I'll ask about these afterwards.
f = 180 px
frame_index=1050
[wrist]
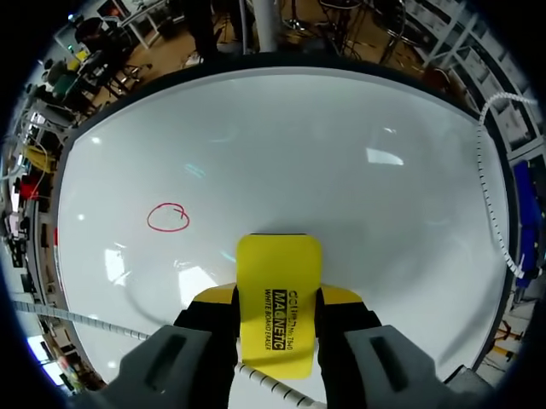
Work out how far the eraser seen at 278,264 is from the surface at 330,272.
~0.051 m.
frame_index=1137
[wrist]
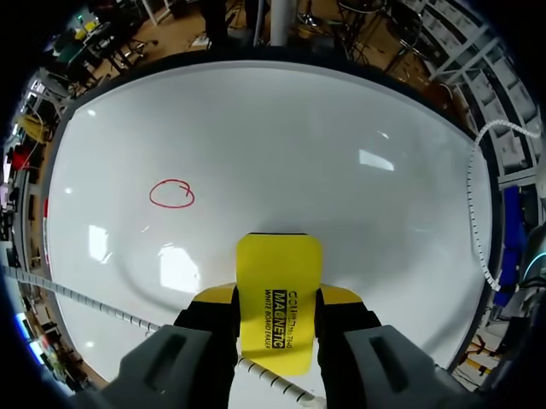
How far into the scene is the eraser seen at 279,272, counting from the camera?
~0.091 m.
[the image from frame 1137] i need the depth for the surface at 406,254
~0.140 m.
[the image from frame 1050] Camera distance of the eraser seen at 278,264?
~0.090 m.
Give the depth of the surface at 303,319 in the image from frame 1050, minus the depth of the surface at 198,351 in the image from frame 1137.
0.045 m.
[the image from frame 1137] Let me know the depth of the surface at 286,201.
~0.139 m.
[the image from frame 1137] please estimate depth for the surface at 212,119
~0.143 m.
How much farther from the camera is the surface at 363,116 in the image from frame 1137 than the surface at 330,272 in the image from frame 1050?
0.029 m.
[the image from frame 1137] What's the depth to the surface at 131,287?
~0.125 m.
